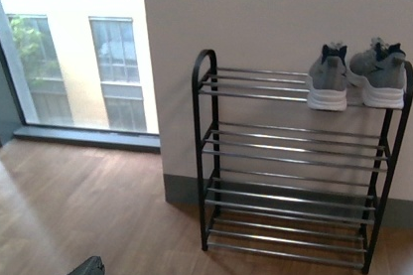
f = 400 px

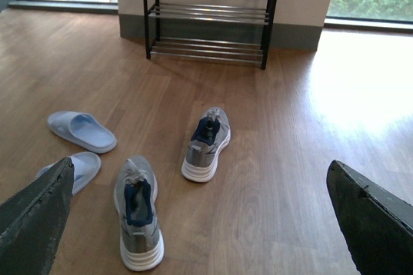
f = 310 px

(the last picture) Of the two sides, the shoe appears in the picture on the left.
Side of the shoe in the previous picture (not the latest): right.
